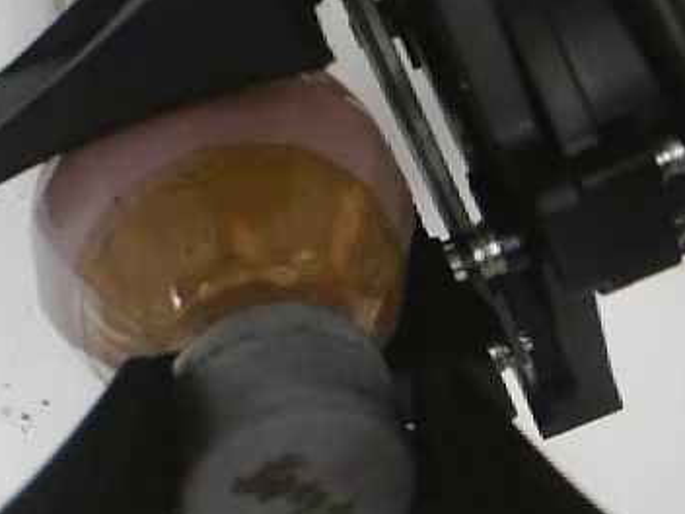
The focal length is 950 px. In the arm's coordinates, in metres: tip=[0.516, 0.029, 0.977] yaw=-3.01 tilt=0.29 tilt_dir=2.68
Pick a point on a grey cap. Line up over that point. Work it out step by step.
Grey cap: at (290, 460)
Going straight down, the gripper lands at: (296, 438)
Gap right in the picture: about -0.004 m
Gap up in the picture: about 0.013 m (as if seen from straight overhead; perspective puts the point's pixel below the landing spot)
Picture right, in the arm's axes = (cos(yaw), sin(yaw)) = (cos(-3.01), sin(-3.01)) = (-0.991, -0.131)
Picture up, in the arm's axes = (-sin(yaw), cos(yaw)) = (0.131, -0.991)
Move = gap right * picture right + gap up * picture up = -0.004 * (-0.991, -0.131) + 0.013 * (0.131, -0.991) = (0.006, -0.012) m
Target = tip + move = (0.516, 0.029) + (0.006, -0.012) = (0.522, 0.017) m
Length of the move = sqrt(0.006^2 + (-0.012)^2) = 0.013 m
Lined up to begin with (within 0.02 m)? 0.013 < 0.02, so yes
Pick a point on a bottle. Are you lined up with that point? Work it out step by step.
Bottle: at (216, 226)
Going straight down, the gripper lands at: (296, 438)
Gap right in the picture: about -0.005 m
Gap up in the picture: about 0.018 m
Picture right, in the arm's axes = (cos(yaw), sin(yaw)) = (cos(-3.01), sin(-3.01)) = (-0.991, -0.131)
Picture up, in the arm's axes = (-sin(yaw), cos(yaw)) = (0.131, -0.991)
Move = gap right * picture right + gap up * picture up = -0.005 * (-0.991, -0.131) + 0.018 * (0.131, -0.991) = (0.007, -0.017) m
Target = tip + move = (0.516, 0.029) + (0.007, -0.017) = (0.523, 0.012) m
Length of the move = sqrt(0.007^2 + (-0.017)^2) = 0.018 m
Lined up (within 0.02 m)? 0.018 < 0.02, so yes
